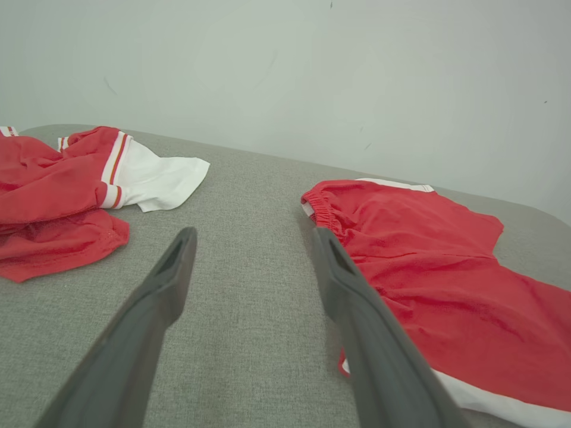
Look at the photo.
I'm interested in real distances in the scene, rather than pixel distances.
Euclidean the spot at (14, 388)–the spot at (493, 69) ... 85 centimetres
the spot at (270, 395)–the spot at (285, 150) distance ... 54 centimetres
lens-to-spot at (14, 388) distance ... 14 centimetres
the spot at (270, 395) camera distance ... 19 centimetres
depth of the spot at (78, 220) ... 22 centimetres
